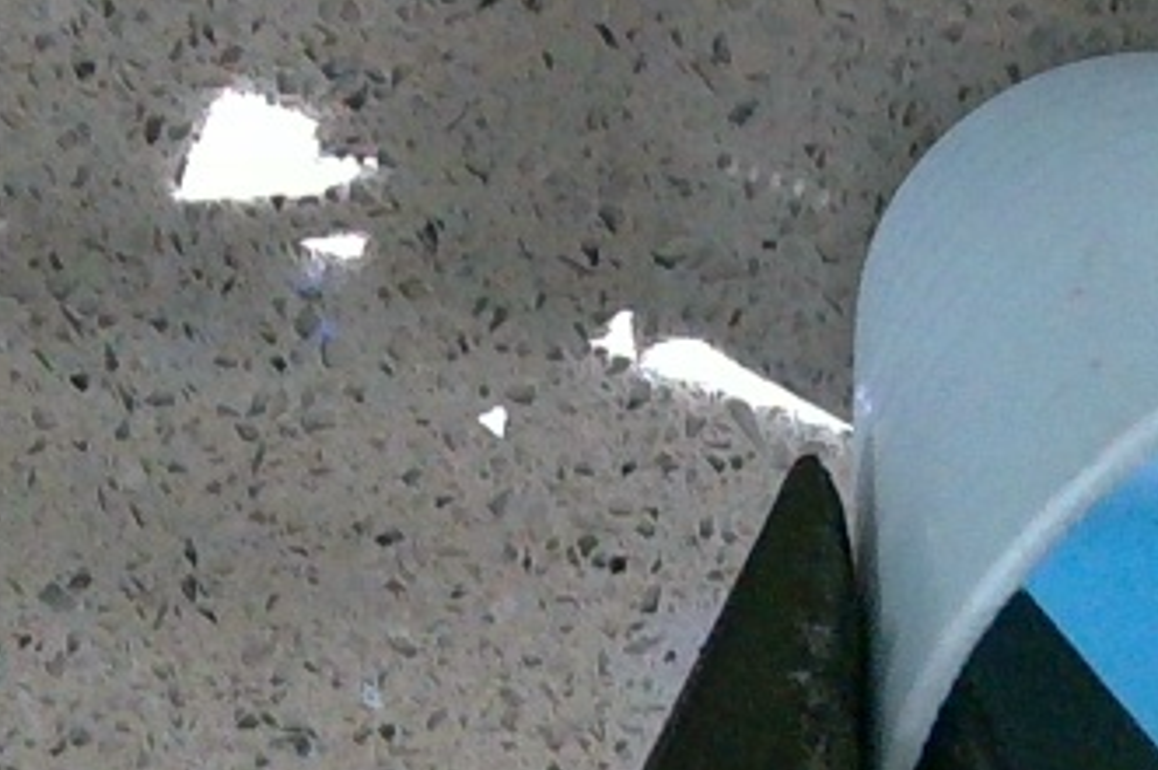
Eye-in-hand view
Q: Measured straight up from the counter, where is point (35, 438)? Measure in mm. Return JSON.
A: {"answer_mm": 0}
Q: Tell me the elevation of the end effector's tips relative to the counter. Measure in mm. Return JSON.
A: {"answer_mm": 52}
